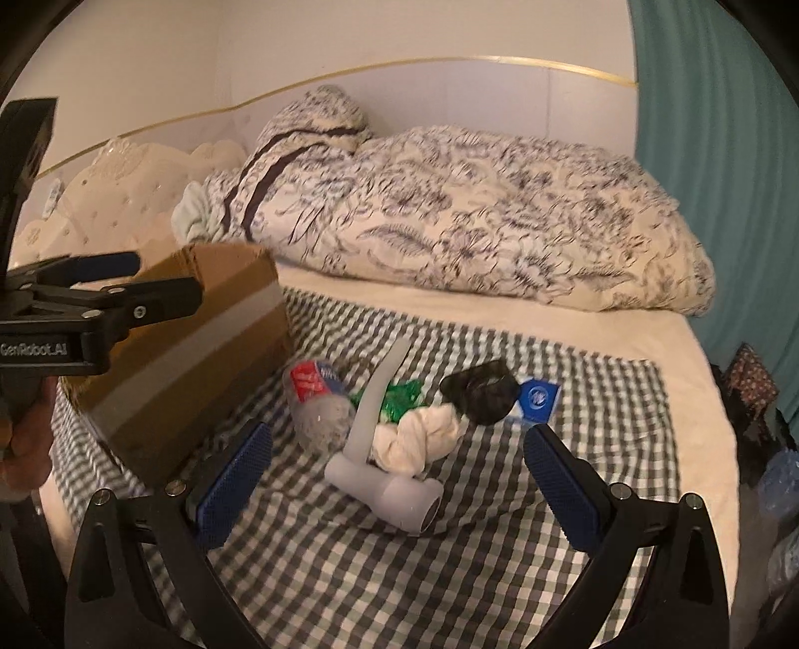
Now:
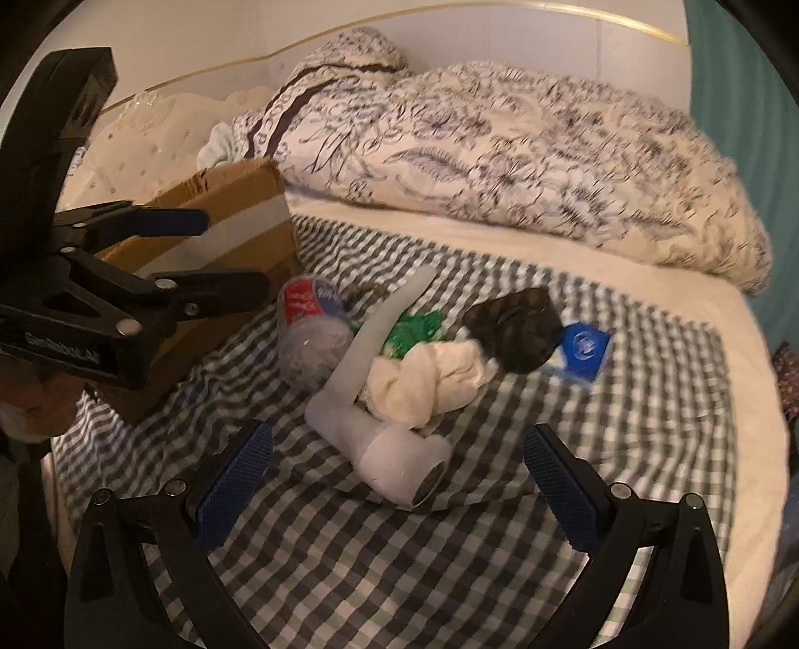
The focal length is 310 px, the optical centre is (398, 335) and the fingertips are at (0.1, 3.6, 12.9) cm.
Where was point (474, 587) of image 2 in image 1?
[476, 584]
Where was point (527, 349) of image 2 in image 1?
[491, 406]
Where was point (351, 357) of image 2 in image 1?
[357, 426]
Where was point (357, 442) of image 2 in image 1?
[372, 490]
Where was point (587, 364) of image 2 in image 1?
[540, 412]
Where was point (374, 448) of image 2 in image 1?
[386, 493]
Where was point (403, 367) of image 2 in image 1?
[400, 430]
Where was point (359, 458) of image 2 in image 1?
[376, 502]
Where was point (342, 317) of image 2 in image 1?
[343, 393]
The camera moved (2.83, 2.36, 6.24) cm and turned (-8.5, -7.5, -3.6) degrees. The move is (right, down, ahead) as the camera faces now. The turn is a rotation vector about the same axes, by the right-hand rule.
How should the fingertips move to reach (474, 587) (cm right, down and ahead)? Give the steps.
Match in image 1: (476, 584)
Lens distortion: too large to triangulate
Estimated depth ≈ 12.6 cm
Right of the camera ≈ 4.2 cm
Down from the camera ≈ 14.1 cm
From the fingertips = (right, down, depth) - fingertips = (4.2, 14.1, 12.6) - (0.1, 3.6, 12.9) = (4.1, 10.5, -0.3) cm
Would the fingertips close on that exact spot? no
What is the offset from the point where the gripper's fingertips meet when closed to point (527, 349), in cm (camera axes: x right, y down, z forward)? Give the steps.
Match in image 1: (491, 406)
Lens distortion: too large to triangulate
Estimated depth ≈ 22.1 cm
Right of the camera ≈ 9.8 cm
Down from the camera ≈ 1.0 cm
From the fingertips = (right, down, depth) - fingertips = (9.8, 1.0, 22.1) - (0.1, 3.6, 12.9) = (9.7, -2.6, 9.2) cm
Would the fingertips close on that exact spot? no
